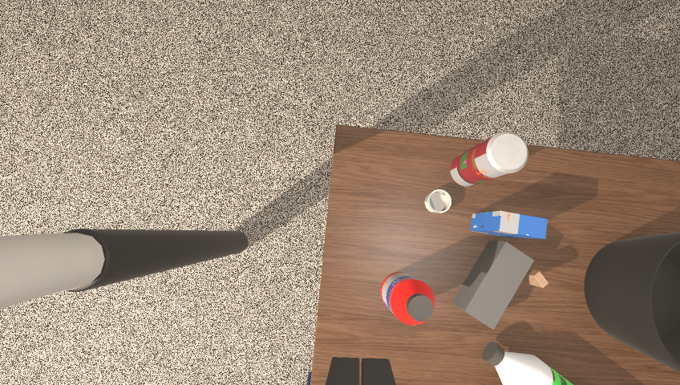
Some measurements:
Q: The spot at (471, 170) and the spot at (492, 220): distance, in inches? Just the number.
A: 3.0
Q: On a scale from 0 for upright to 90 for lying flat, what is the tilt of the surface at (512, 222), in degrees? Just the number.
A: 90
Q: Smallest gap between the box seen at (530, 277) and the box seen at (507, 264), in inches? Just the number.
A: 0.4
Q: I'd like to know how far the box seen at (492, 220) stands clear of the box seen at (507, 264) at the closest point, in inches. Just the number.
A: 0.4
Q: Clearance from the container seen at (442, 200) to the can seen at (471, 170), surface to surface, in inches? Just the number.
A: 1.1
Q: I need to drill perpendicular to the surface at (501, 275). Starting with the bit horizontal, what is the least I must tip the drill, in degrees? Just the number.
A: 90
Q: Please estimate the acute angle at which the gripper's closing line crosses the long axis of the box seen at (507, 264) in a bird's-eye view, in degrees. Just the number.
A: 57
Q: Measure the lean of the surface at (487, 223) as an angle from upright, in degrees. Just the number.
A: 0
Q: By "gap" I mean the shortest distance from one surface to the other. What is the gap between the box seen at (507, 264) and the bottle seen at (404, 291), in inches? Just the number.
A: 2.1
